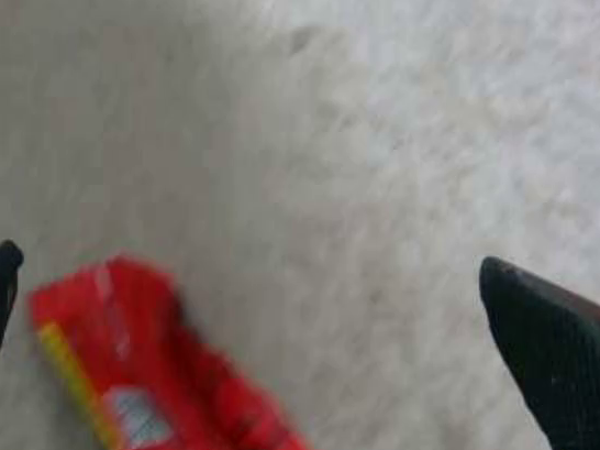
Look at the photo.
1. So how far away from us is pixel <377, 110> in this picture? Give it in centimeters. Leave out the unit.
22
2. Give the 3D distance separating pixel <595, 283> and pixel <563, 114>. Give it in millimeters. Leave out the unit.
71
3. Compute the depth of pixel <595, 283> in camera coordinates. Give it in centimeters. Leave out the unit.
21
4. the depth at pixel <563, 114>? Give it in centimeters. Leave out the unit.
25
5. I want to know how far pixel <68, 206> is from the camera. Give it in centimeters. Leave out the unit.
16
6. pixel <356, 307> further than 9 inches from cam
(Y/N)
N.
